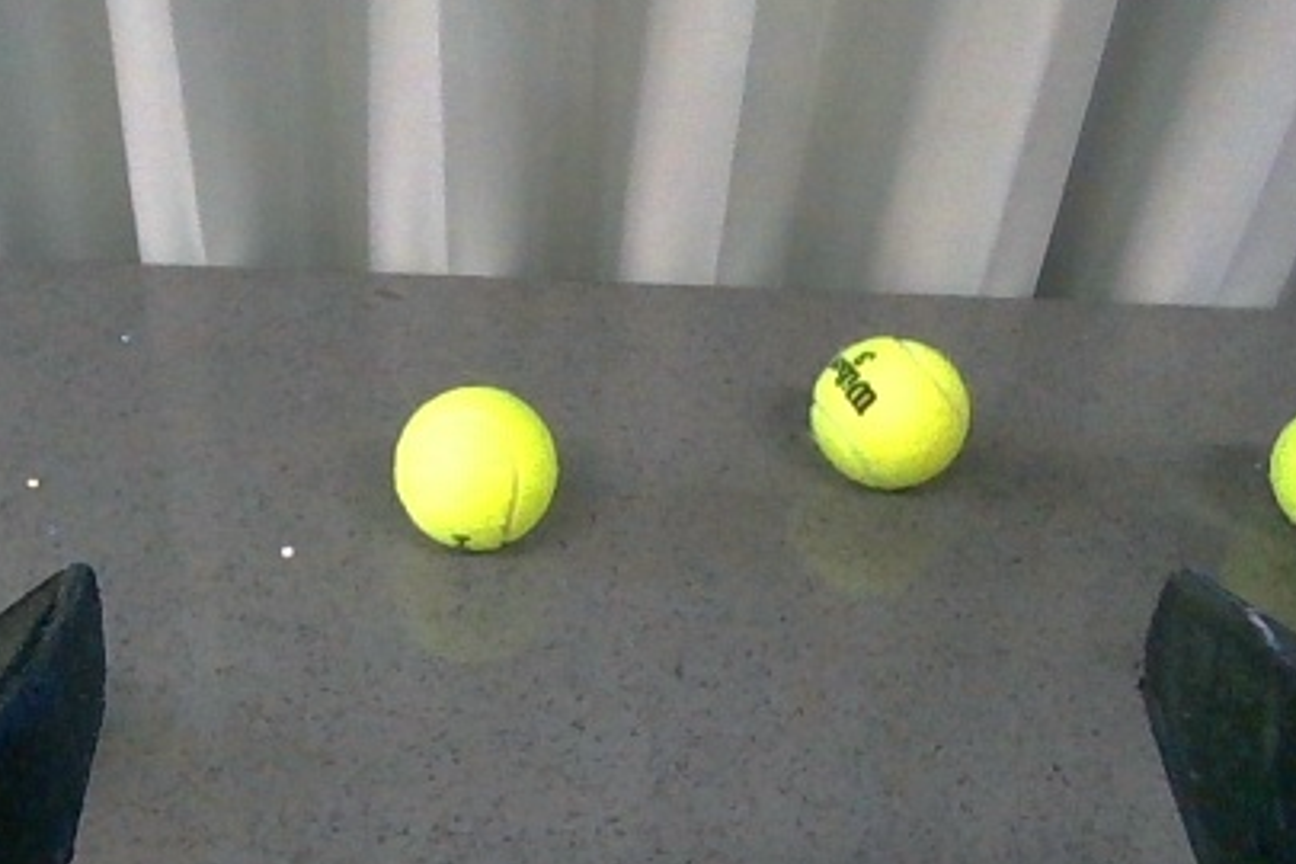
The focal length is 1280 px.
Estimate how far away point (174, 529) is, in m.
0.54
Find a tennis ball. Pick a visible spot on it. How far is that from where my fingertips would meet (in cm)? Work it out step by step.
Where the fingertips would meet: at (609, 624), depth ≈ 10.2 cm
Tennis ball: at (475, 462), depth ≈ 50.7 cm
Ahead = object depth - fingertip depth = 50.7 - 10.2 = 40.5 cm
Right of the fingertips ≈ -1.8 cm
Down from the fingertips ≈ 2.1 cm
Distance = √(ahead² + right² + down²) = √(40.5² + (-1.8)² + 2.1²) = 40.6 cm
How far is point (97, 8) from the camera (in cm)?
68.6
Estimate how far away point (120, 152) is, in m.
0.73
